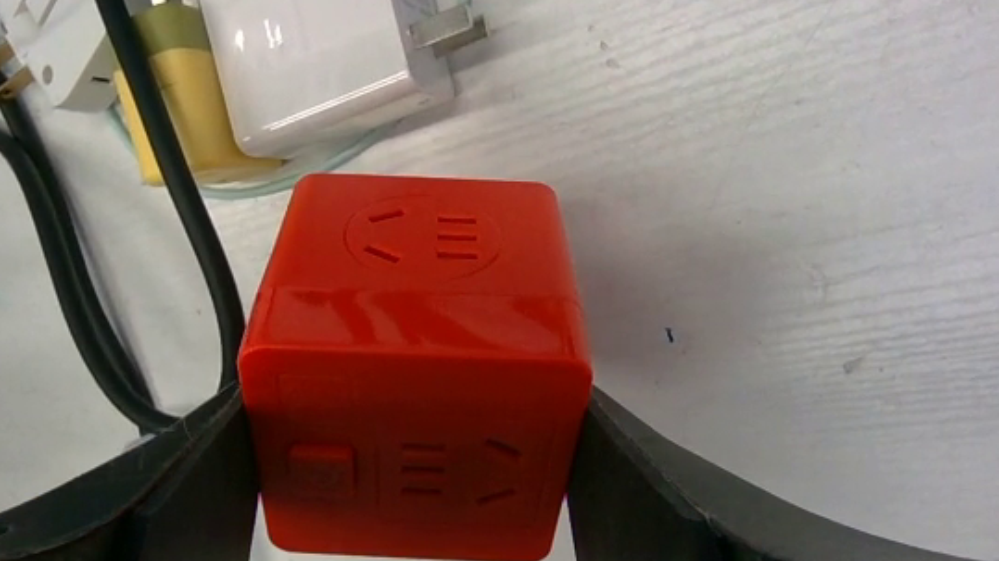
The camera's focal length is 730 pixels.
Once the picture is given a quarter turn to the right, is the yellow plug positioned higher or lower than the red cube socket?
higher
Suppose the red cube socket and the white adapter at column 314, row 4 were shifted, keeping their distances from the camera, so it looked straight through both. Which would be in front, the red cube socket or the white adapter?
the red cube socket
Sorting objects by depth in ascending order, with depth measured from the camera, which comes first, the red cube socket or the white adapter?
the red cube socket
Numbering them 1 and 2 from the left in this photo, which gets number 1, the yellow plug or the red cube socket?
the yellow plug
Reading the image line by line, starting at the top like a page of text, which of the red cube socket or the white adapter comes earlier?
the white adapter
